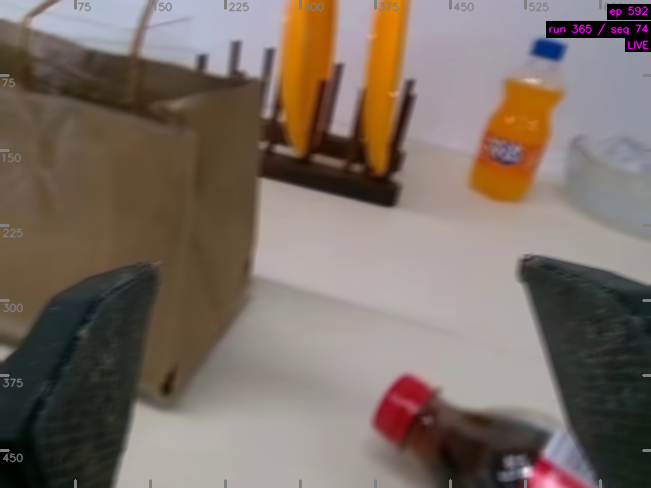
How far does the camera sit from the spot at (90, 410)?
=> Somewhere near 0.069 meters.
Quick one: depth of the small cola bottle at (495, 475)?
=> It's roughly 0.198 meters from the lens.
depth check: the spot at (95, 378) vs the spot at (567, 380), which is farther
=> Probably the spot at (567, 380).
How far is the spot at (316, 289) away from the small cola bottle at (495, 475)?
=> Close to 0.169 meters.
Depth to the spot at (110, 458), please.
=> Its depth is about 0.075 meters.
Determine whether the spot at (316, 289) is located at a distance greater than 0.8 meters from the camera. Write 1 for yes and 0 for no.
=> 0
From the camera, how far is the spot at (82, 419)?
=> 0.067 meters from the camera.
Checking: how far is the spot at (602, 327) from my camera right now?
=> Estimated at 0.081 meters.
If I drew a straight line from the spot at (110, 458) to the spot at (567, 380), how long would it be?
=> Roughly 0.074 meters.
